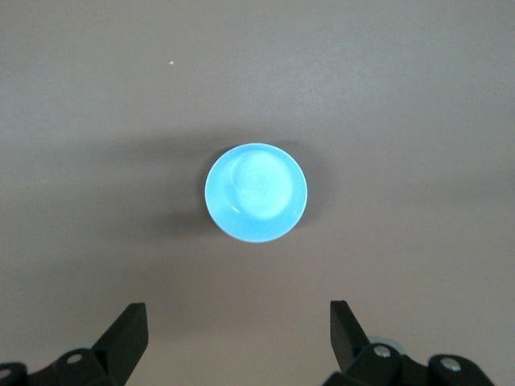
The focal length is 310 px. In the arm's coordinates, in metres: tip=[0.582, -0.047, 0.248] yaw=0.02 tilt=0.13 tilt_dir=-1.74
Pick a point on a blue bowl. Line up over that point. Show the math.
Blue bowl: at (256, 188)
Spot straight below the gripper: (254, 193)
Error right in the picture ≈ 0.002 m
Error up in the picture ≈ 0.007 m
Picture right, in the arm's axes = (cos(yaw), sin(yaw)) = (cos(0.02), sin(0.02)) = (1.000, 0.020)
Picture up, in the arm's axes = (-sin(yaw), cos(yaw)) = (-0.020, 1.000)
Move = error right · picture right + error up · picture up = 0.002 · (1.000, 0.020) + 0.007 · (-0.020, 1.000) = (0.002, 0.007) m
New position = tip + move = (0.582, -0.047) + (0.002, 0.007) = (0.584, -0.040) m
Distance to move = √(0.002² + 0.007²) = 0.007 m
Lined up before the move (within 0.02 m)? 0.007 < 0.02, so yes
